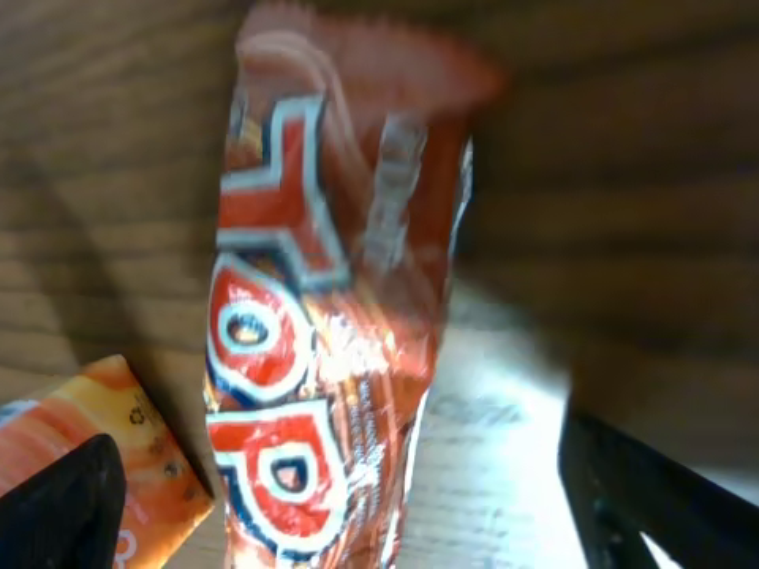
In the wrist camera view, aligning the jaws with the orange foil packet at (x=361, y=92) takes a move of 0.5 centimetres right and 6.5 centimetres up.
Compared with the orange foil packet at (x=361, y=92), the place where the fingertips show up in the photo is lower.
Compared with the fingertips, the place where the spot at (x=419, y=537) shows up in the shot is lower.
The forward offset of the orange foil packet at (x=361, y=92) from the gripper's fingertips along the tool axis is 0.9 centimetres.
